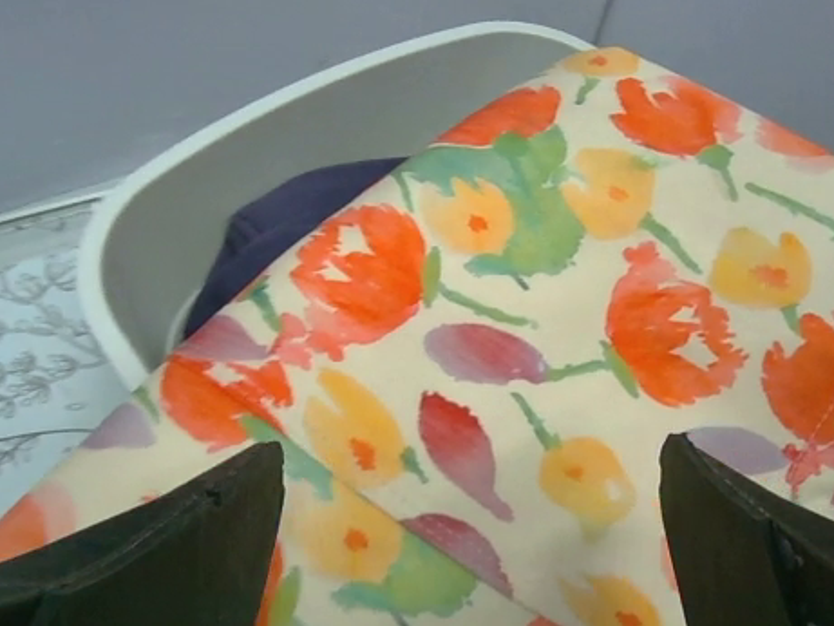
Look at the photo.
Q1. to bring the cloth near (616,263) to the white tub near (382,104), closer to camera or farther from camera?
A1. farther

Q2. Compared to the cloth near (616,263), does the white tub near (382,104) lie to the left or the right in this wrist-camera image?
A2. left

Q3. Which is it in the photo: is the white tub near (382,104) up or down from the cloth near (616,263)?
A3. up

